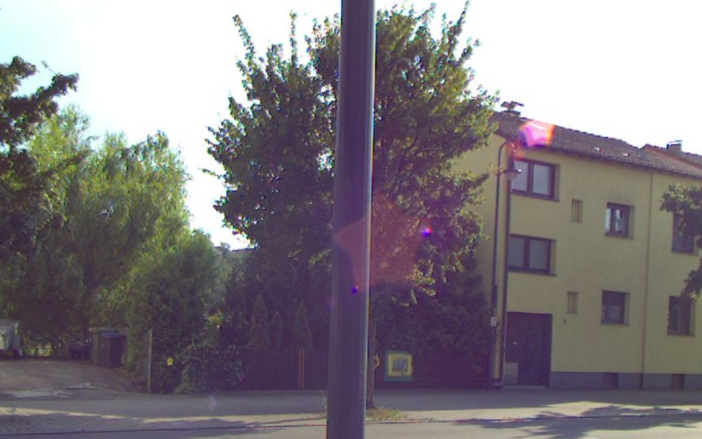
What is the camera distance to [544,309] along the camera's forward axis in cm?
2728

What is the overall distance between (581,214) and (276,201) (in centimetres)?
1441

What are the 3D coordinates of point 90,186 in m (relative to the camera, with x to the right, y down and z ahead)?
(-8.40, -1.04, 27.63)

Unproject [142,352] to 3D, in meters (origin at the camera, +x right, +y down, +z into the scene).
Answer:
(-5.59, 3.38, 22.56)

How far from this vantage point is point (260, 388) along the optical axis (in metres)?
20.4

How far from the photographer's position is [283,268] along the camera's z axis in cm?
2741

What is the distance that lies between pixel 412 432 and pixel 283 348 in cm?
839

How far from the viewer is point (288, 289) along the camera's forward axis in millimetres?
27016

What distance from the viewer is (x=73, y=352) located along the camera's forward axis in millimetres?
26769

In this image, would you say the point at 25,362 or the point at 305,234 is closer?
the point at 305,234

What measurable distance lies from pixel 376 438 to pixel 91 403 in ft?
20.6

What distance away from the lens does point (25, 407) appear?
48.3 feet

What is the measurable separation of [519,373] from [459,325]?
2920 millimetres

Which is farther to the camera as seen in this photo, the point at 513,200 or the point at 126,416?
the point at 513,200

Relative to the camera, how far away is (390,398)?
1989 centimetres

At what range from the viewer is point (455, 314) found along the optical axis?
82.2 ft

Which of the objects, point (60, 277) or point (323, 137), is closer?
point (323, 137)

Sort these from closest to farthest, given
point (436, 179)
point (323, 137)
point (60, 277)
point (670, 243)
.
point (323, 137) → point (436, 179) → point (60, 277) → point (670, 243)

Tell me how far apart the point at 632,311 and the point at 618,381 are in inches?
96.9

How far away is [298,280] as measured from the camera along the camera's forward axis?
27.5m

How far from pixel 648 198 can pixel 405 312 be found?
1059 centimetres

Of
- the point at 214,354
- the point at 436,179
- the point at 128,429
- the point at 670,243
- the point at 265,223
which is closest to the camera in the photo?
the point at 128,429

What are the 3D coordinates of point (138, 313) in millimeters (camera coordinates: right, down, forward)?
(-5684, 2391, 22676)
